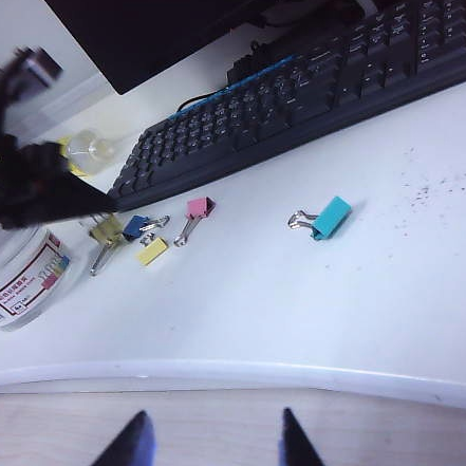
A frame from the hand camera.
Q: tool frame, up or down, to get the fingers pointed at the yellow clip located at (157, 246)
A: down
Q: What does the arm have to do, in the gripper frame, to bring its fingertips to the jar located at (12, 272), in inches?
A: left by 8.7 in / down by 6.9 in / forward by 11.0 in
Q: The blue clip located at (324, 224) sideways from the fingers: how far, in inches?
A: right by 1.6 in
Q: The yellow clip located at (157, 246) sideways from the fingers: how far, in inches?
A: left by 3.4 in
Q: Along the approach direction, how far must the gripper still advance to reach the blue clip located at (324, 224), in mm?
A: 182 mm
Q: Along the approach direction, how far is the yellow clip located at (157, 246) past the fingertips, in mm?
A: 273 mm
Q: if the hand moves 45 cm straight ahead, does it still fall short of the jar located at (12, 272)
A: no
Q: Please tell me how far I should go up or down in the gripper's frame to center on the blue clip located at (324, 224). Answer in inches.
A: down by 2.5 in
